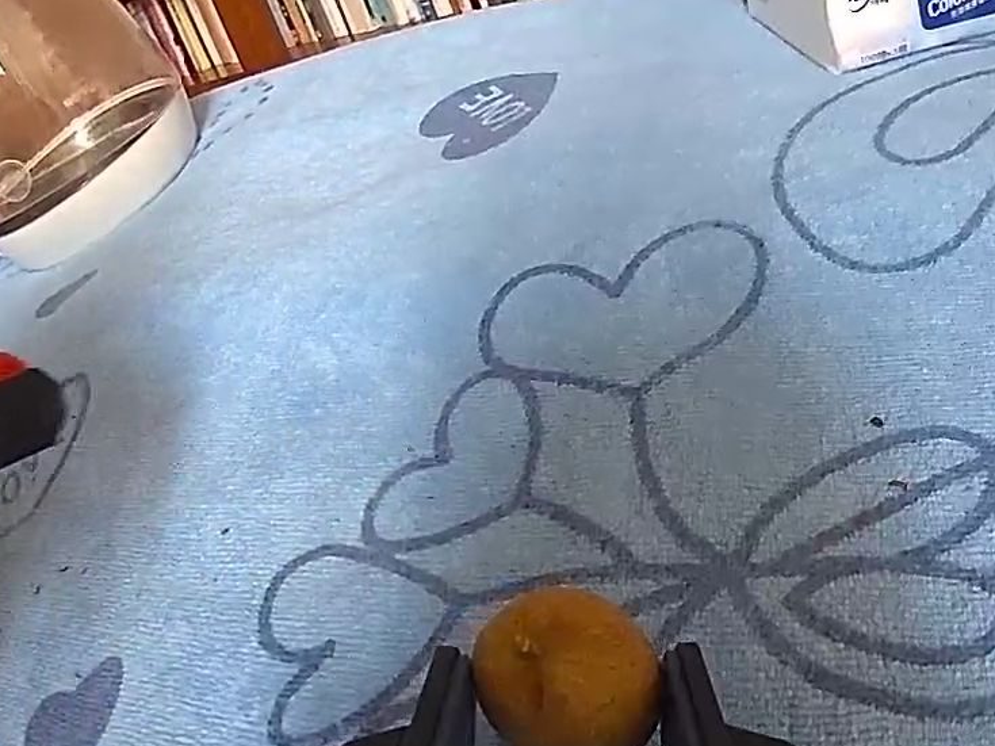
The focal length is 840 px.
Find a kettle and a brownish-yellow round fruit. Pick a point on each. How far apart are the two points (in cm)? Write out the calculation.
Kettle: pixel (50, 110), depth ≈ 34.6 cm
Brownish-yellow round fruit: pixel (562, 661), depth ≈ 11.2 cm
Offset in the image plane ≈ 34.0 cm
Depth offset = 34.6 − 11.2 = 23.4 cm
Total distance = √(offset in the image plane² + depth offset²) = √(34.0² + 23.4²) = 41.3 cm
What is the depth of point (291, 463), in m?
0.213
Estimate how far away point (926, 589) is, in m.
0.140
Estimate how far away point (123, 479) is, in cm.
23.2
